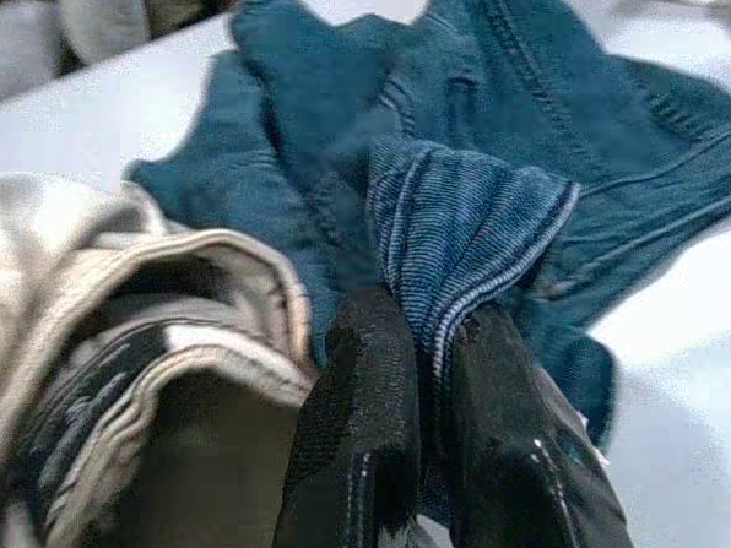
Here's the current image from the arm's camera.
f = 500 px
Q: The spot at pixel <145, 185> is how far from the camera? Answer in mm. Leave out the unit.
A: 283
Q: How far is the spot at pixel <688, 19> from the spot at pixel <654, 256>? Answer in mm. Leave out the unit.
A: 246
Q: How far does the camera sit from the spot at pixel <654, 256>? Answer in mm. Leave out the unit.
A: 221
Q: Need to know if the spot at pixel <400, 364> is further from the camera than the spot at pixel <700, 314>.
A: No
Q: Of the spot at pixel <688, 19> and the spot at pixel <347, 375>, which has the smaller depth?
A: spot at pixel <347, 375>
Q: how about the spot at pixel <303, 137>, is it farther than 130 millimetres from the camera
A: Yes
